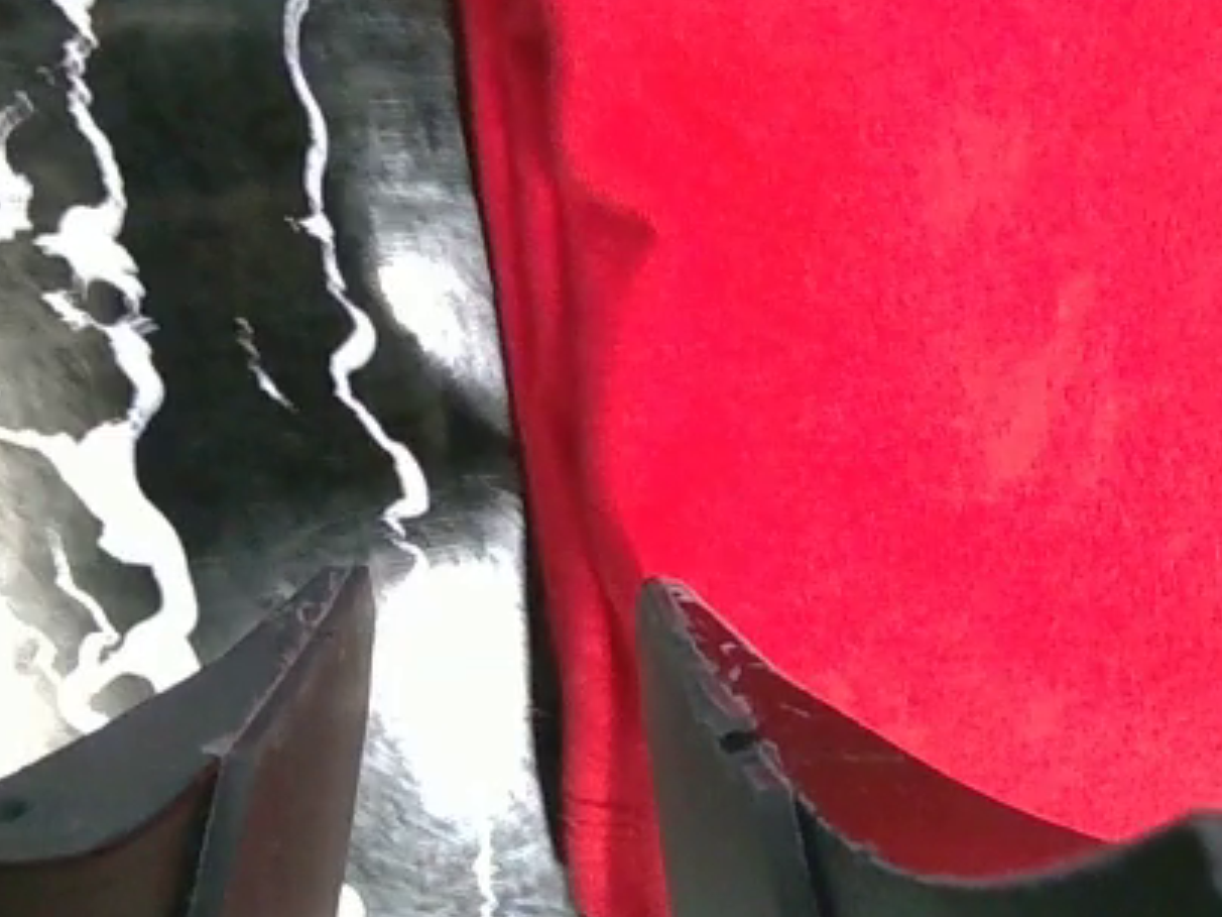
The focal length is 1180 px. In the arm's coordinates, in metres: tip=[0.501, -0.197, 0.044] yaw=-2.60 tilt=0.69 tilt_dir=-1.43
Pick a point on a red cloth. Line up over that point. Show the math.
Red cloth: at (981, 92)
Where the gripper would land: (446, 536)
Gap right in the picture ≈ 0.066 m
Gap up in the picture ≈ 0.064 m
Picture right, in the arm's axes = (cos(yaw), sin(yaw)) = (cos(-2.60), sin(-2.60)) = (-0.857, -0.516)
Picture up, in the arm's axes = (-sin(yaw), cos(yaw)) = (0.516, -0.857)
Move = gap right * picture right + gap up * picture up = 0.066 * (-0.857, -0.516) + 0.064 * (0.516, -0.857) = (-0.024, -0.089) m
New position = tip + move = (0.501, -0.197) + (-0.024, -0.089) = (0.477, -0.286) m
Length of the move = sqrt((-0.024)^2 + (-0.089)^2) = 0.092 m
Already lined up (within 0.02 m)? 0.092 >= 0.02, so no
